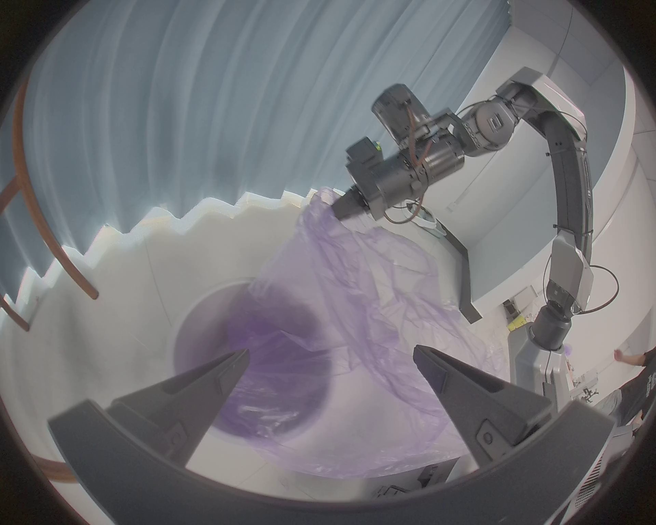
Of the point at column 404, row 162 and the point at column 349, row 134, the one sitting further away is the point at column 349, row 134.
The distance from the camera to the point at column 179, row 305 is 38.1 cm.
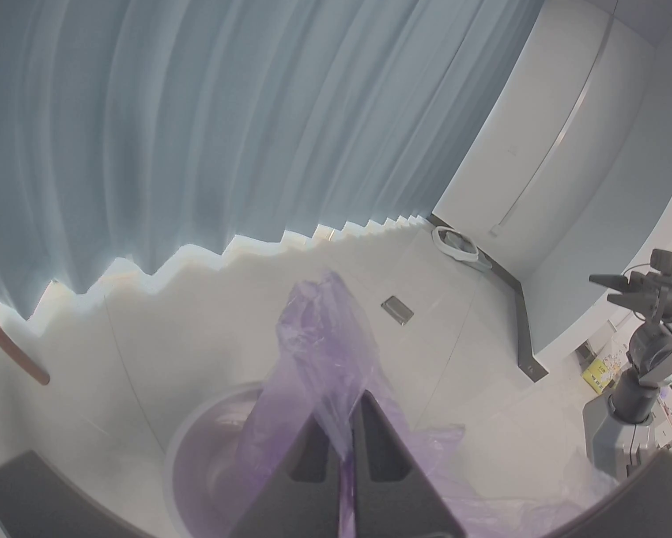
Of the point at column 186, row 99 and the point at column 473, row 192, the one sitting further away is the point at column 473, row 192.
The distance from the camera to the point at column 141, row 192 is 38.5 cm.
